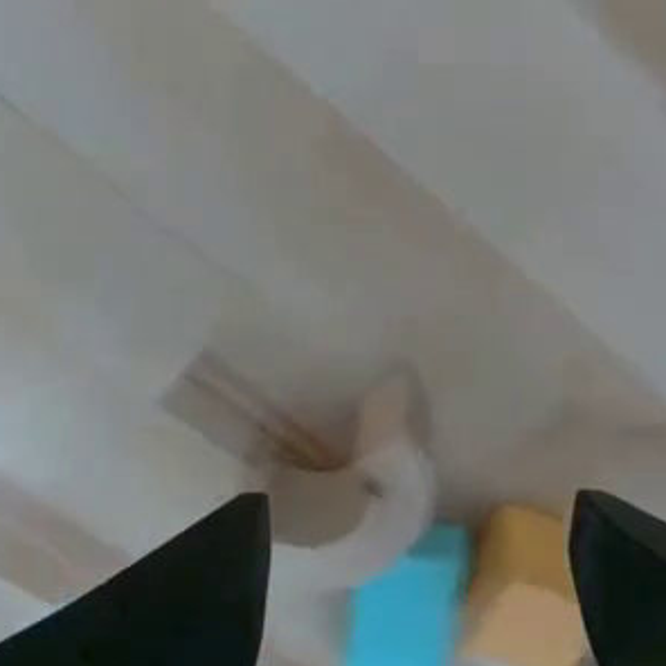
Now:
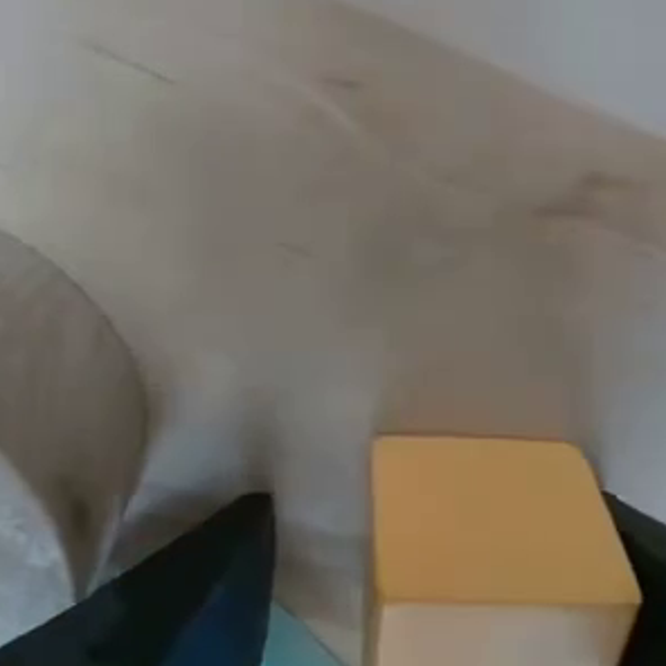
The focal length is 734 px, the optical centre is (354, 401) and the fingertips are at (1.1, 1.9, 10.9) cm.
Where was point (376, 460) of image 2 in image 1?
[505, 515]
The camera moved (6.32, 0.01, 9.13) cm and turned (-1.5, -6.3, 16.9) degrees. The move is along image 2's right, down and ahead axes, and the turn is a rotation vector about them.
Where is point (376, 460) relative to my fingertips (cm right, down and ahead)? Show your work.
In image 1: (505, 515)
Lens distortion: small
Without the rotation = (505, 515) rotated by (1.5, 6.3, -16.9) degrees = (615, 437)
Shift in x = 615 - 376 = 239 px
Pixels from centre = 615 - 354 = 261 px
Depth = (focal length * move right - pixels from centre * move ahead) / shift = (734 * 6.32 - 261 * 9.13) / 239 = (4638.88 - 2382.93) / 239 = 2255.95 / 239 = 9.4 cm
Right of the camera = (x - centre x) * depth / focal length = (376 - 354) * 9.4 / 734 = 0.3 cm
Down from the camera = (y - centre y) * depth / focal length = (460 - 401) * 9.4 / 734 = 0.8 cm
From the fingertips = (right, down, depth) - fingertips = (0.3, 0.8, 9.4) - (1.1, 1.9, 10.9) = (-0.8, -1.1, -1.5) cm
Between the fingers? maybe
